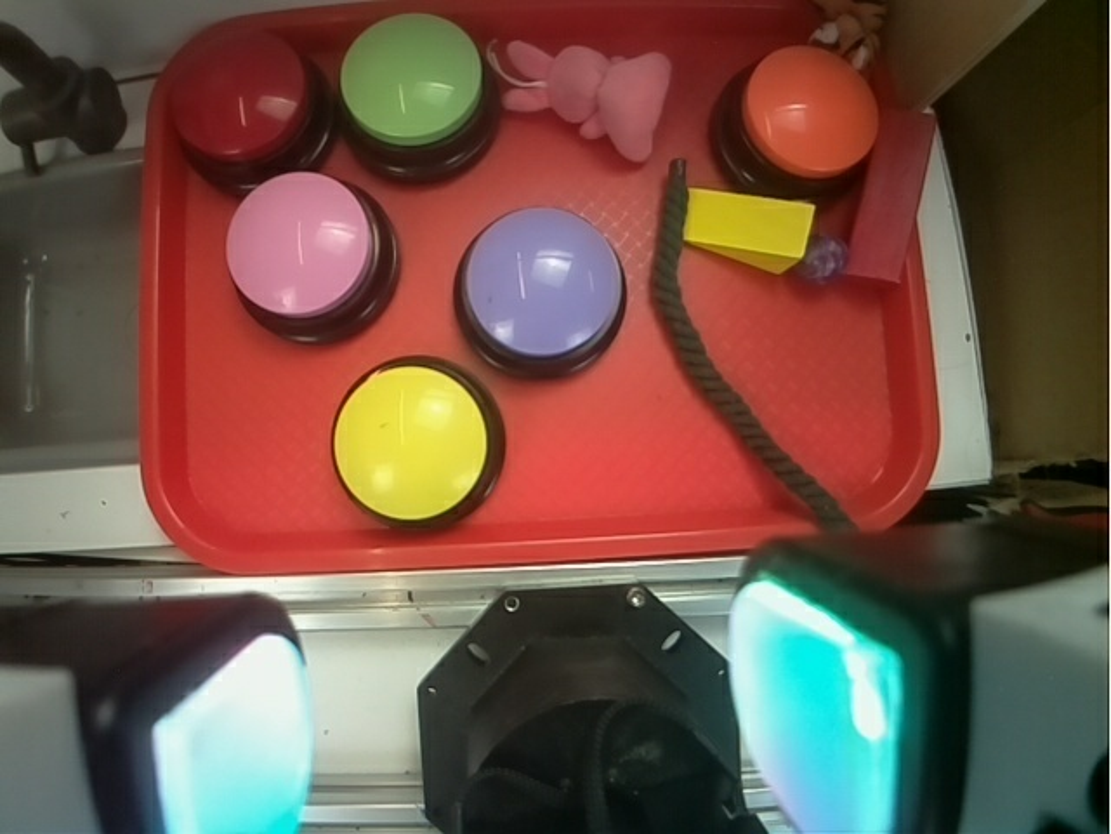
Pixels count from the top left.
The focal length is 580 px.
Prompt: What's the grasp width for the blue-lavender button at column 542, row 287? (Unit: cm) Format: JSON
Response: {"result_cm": 8.1}

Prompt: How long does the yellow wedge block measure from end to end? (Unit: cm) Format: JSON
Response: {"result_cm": 6.3}

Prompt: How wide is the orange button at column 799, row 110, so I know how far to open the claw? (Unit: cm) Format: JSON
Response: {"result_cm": 7.0}

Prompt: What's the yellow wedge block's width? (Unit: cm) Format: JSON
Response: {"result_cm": 3.5}

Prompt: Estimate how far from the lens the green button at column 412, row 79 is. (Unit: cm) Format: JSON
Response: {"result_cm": 27.6}

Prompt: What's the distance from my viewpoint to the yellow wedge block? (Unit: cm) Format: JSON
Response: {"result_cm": 29.2}

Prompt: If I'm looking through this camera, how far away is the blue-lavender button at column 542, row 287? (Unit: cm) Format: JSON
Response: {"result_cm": 27.0}

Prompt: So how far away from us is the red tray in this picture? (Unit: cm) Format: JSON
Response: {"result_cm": 29.9}

